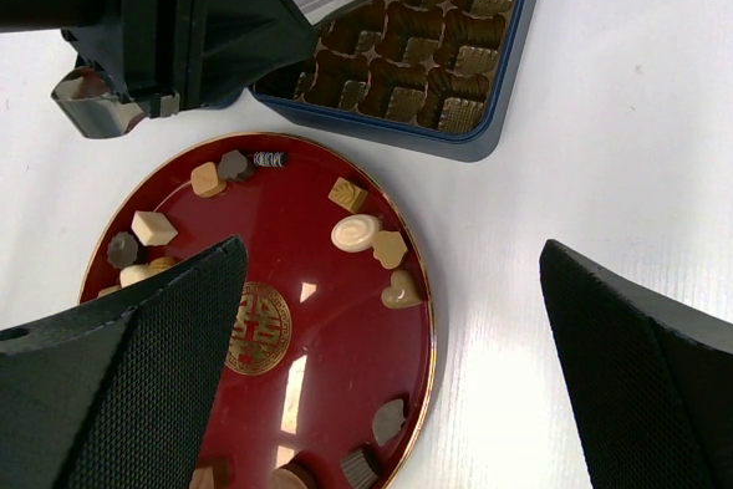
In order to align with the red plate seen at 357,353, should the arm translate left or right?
left
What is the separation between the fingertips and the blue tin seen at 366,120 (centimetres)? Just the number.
19.0
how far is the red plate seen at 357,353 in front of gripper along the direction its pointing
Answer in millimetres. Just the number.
52
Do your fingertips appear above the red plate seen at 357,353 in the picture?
yes
